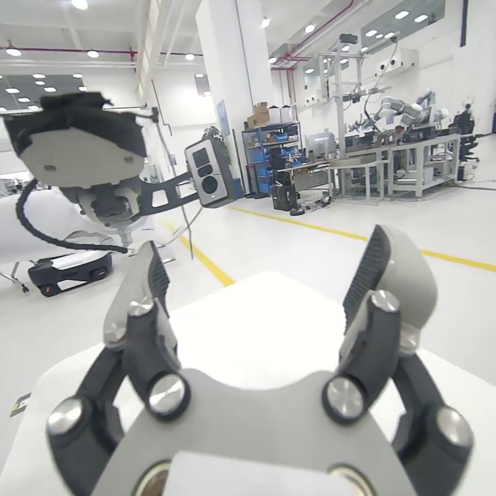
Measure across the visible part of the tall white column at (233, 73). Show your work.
Real size ≈ 140.2 cm
Opposite edges: (208, 77), (269, 68)
Apparent size = √((269 − 208)² + (77 − 68)²) = 62 px
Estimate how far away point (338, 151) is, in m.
4.266
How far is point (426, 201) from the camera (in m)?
3.264
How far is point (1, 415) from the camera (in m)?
1.210
